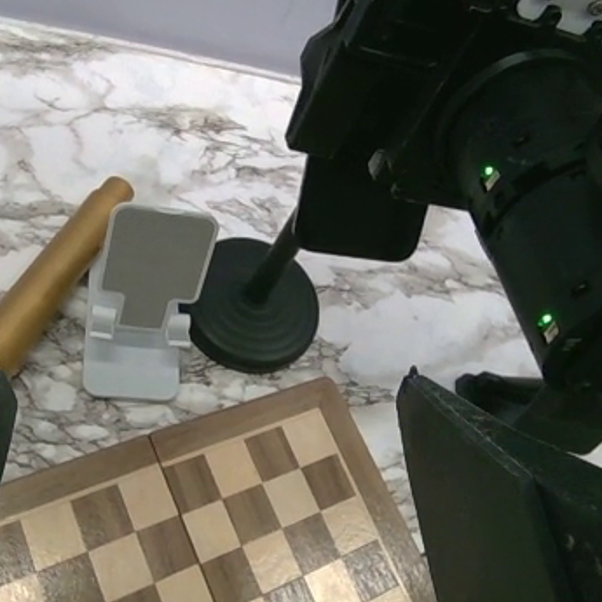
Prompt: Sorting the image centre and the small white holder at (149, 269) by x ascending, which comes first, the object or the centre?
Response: The object.

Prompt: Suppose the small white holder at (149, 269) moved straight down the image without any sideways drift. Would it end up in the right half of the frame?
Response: No.

